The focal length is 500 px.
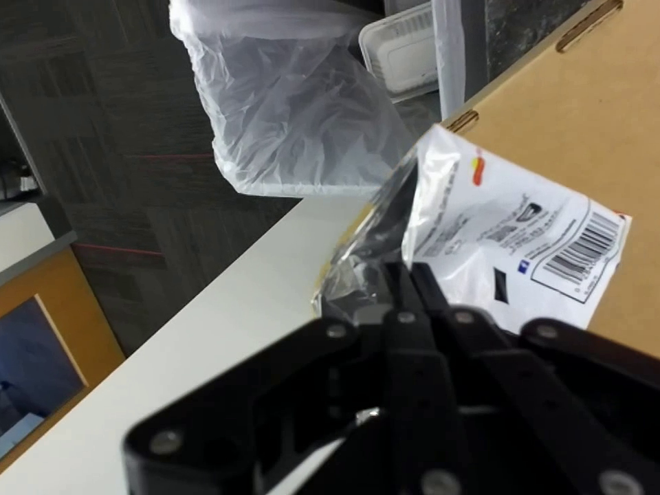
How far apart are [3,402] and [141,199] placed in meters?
3.488

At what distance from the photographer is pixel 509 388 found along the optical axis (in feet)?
0.311

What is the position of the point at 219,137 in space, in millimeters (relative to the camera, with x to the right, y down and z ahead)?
(-170, -169, 772)

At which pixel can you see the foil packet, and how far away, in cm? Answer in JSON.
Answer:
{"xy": [516, 238], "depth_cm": 17.6}

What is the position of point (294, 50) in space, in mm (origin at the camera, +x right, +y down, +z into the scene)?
(-60, -331, 847)

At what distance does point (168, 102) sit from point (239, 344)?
126.9 centimetres

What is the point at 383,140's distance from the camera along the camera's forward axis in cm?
74.2

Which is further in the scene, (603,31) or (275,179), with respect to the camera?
(275,179)

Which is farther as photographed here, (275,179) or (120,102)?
(120,102)

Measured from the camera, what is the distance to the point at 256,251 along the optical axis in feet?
3.751

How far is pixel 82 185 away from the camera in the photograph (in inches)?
91.95

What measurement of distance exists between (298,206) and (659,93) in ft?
3.553

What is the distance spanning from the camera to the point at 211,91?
0.734 metres

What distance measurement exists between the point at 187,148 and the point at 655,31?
1.789 metres

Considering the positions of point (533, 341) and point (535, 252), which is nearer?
point (533, 341)

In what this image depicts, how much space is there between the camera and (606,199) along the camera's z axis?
0.328 meters

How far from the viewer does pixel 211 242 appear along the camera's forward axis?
6.948 ft

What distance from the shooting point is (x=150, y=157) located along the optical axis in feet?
6.607
